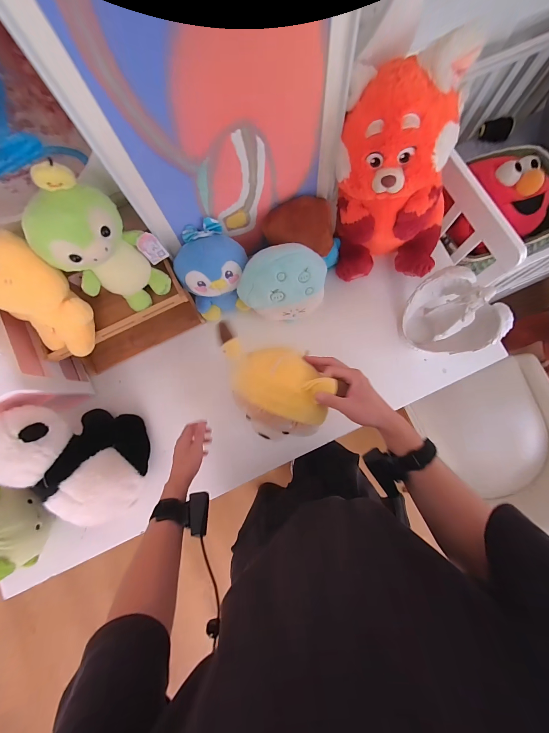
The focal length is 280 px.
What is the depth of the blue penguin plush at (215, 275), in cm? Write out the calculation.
Endpoints: (209, 216), (209, 321)
Physical span ≈ 24.0 cm
Span in the image = 321 − 216 = 105 px
Distance = focal length × physical span / span in the image = 280 × 24.0 / 105 = 64.0 cm
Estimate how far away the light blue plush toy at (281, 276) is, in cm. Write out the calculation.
Endpoints: (238, 281), (325, 281)
Physical span ≈ 19.8 cm
Span in the image = 325 − 238 = 87 px
Distance = focal length × physical span / span in the image = 280 × 19.8 / 87 = 63.7 cm
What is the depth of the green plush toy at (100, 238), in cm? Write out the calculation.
Endpoints: (30, 172), (171, 285)
Physical span ≈ 31.9 cm
Span in the image = √((171 − 30)² + (285 − 172)²) = 181 px
Distance = focal length × physical span / span in the image = 280 × 31.9 / 181 = 49.3 cm
